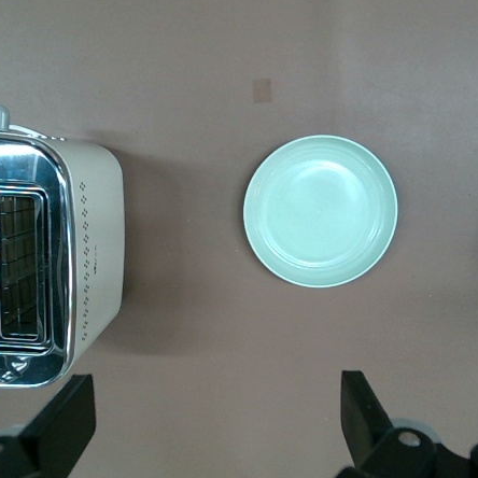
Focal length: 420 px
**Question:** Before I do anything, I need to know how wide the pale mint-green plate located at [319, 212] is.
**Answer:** Roughly 19.9 centimeters

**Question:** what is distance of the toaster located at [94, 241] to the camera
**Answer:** Roughly 43.8 centimeters

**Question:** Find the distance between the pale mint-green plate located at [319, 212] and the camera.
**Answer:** Roughly 55.4 centimeters

